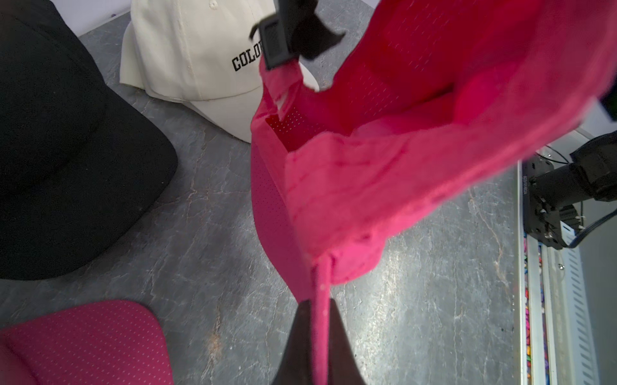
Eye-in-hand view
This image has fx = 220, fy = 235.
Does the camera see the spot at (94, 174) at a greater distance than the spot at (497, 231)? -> No
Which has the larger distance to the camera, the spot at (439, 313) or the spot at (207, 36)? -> The spot at (439, 313)
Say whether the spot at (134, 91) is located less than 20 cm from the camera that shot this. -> No
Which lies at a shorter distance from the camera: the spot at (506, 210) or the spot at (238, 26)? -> The spot at (238, 26)
